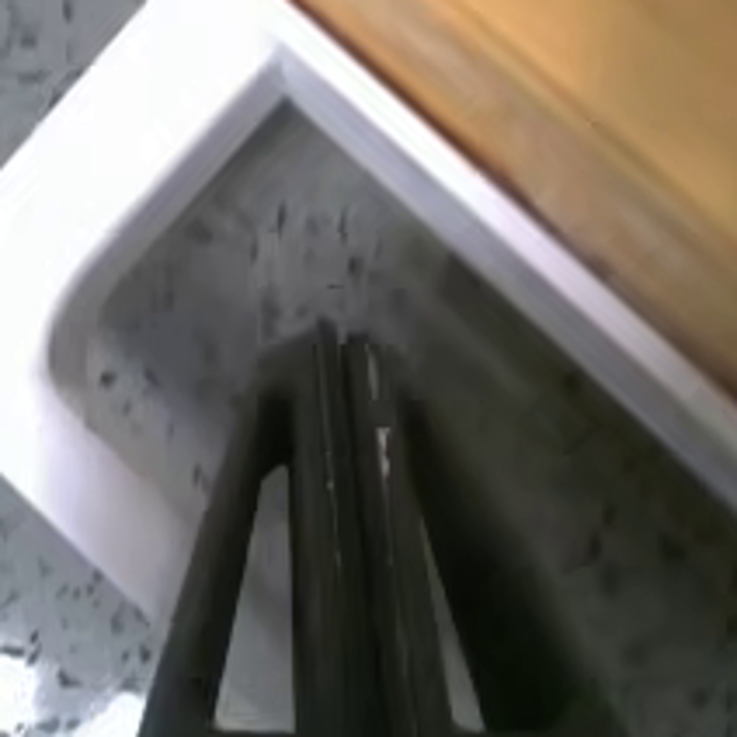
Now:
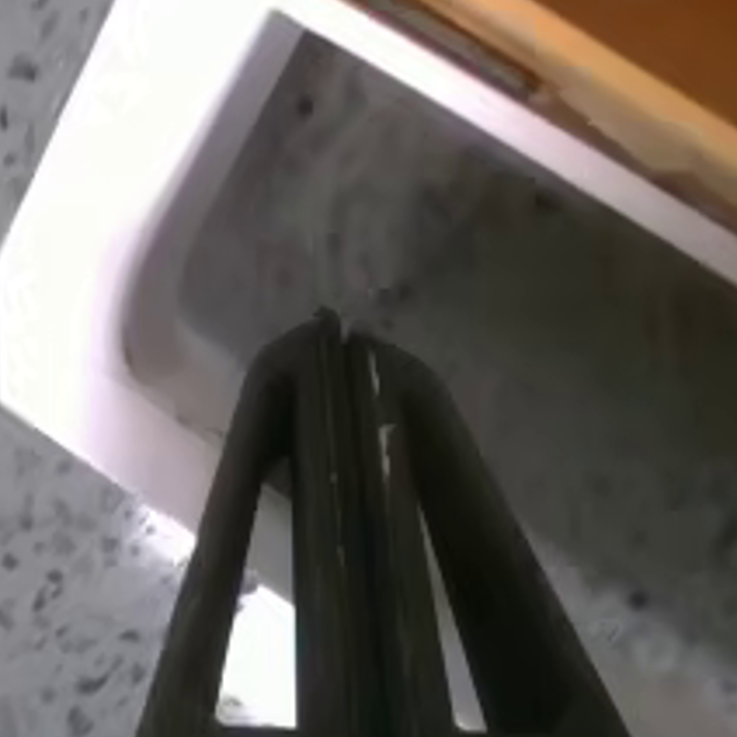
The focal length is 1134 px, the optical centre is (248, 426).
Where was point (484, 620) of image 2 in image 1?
on the gripper
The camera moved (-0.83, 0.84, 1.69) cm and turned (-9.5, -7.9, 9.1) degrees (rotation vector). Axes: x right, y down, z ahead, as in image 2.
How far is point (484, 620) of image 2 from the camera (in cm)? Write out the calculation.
Match in image 1: it moves with the camera, so can't triangulate
Estimated depth: about 9.1 cm
